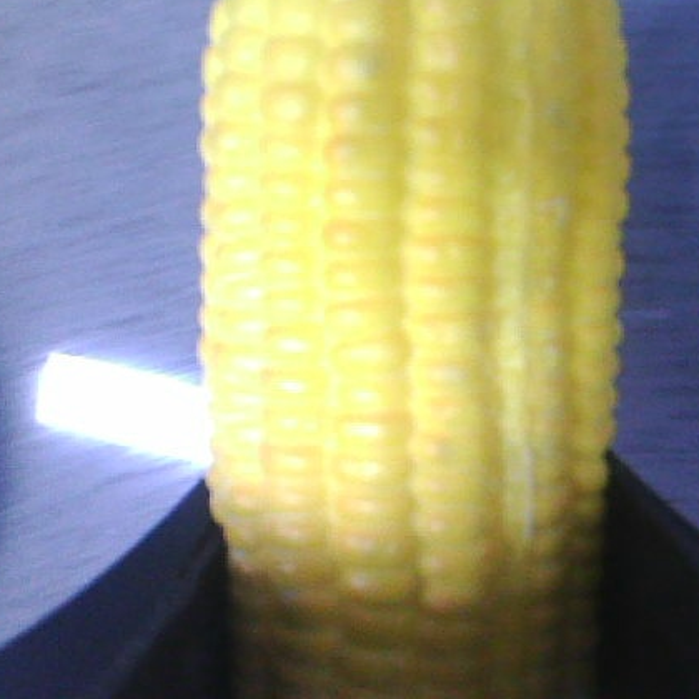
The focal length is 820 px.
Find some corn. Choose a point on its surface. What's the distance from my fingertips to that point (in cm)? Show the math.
Where the fingertips would meet: pixel (420, 505), depth ≈ 11.7 cm
Corn: pixel (413, 107), depth ≈ 8.1 cm
Ahead = object depth − fingertip depth = 8.1 − 11.7 = -3.6 cm
Right of the fingertips ≈ -0.2 cm
Down from the fingertips ≈ -4.9 cm
Total distance = √(ahead² + right² + down²) = √((-3.6)² + (-0.2)² + (-4.9)²) = 6.1 cm
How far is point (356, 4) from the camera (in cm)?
8.3
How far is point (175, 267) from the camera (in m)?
0.21
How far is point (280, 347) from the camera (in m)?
0.08
